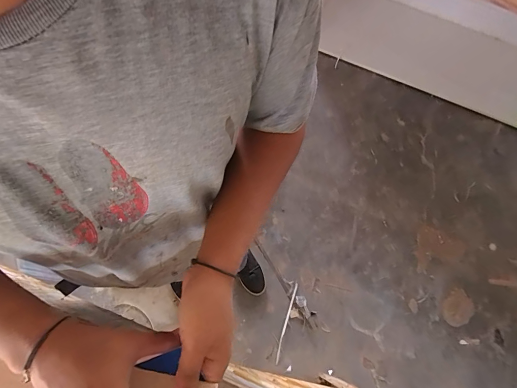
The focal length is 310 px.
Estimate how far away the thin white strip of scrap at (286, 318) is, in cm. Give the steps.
Endpoints: (297, 282), (275, 364)
True size ≈ 36.0 cm
Size in pixels = √((297 - 275)² + (364 - 282)²) = 85 px
Distance from the camera = focal length × true size / size in pixels = 310 × 36.0 / 85 = 131.3 cm
